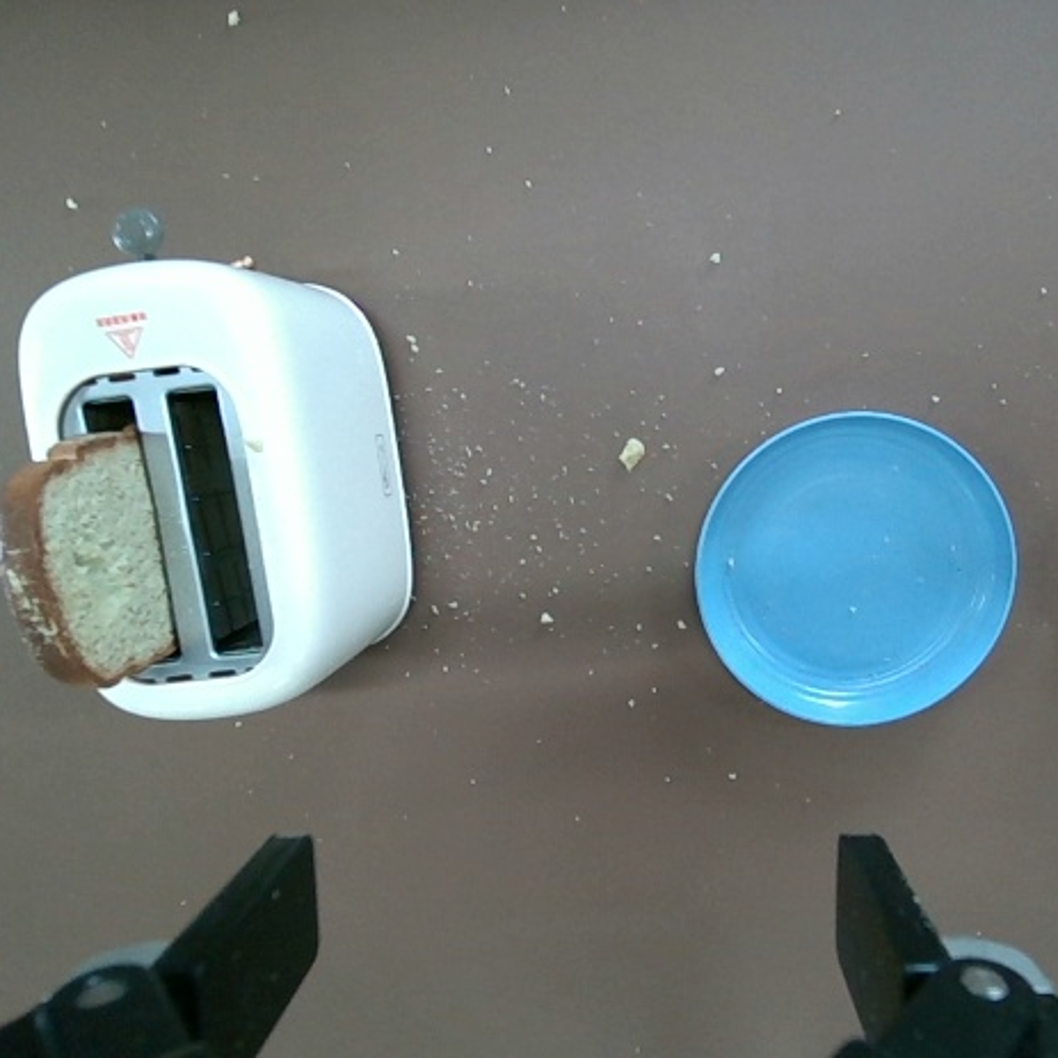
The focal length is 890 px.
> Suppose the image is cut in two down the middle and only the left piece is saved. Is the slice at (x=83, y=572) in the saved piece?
yes
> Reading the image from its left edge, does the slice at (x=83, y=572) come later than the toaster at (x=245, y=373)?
no
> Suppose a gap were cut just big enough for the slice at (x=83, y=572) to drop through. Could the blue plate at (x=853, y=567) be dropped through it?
no
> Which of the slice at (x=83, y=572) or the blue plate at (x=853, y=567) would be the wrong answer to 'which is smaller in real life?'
the blue plate
